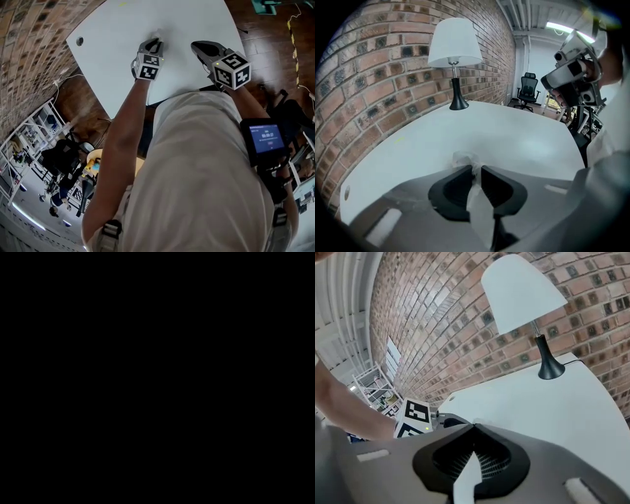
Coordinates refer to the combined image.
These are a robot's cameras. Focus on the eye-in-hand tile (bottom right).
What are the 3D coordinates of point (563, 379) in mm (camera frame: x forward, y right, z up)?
(221, 270, -5)

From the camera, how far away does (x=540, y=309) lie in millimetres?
141

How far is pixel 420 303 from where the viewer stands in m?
0.47

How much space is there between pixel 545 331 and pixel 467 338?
0.36m

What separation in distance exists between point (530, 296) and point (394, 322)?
3.511 ft

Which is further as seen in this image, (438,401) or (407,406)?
(438,401)

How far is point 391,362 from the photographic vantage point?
1201 mm

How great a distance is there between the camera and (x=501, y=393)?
373 millimetres

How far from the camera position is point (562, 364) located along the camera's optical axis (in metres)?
0.27

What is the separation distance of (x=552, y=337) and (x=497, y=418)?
378 millimetres

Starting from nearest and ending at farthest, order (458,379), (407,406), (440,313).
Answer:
(407,406), (440,313), (458,379)

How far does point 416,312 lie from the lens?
0.53 metres

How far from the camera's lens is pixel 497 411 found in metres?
0.30

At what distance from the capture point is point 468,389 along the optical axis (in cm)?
65.1

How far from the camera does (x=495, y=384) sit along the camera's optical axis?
47.2cm

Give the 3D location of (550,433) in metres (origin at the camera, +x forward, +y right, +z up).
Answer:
(0.141, 0.153, -0.110)

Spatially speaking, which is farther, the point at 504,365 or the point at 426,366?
the point at 426,366

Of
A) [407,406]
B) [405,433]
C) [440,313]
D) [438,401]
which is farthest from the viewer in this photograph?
[438,401]

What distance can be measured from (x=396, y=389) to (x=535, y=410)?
2500 mm

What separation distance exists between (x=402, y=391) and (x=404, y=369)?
33.63 inches

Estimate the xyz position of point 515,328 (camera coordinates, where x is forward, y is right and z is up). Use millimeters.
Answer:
(191, 96, 112)

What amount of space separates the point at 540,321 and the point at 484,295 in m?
0.26

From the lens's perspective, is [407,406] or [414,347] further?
[414,347]
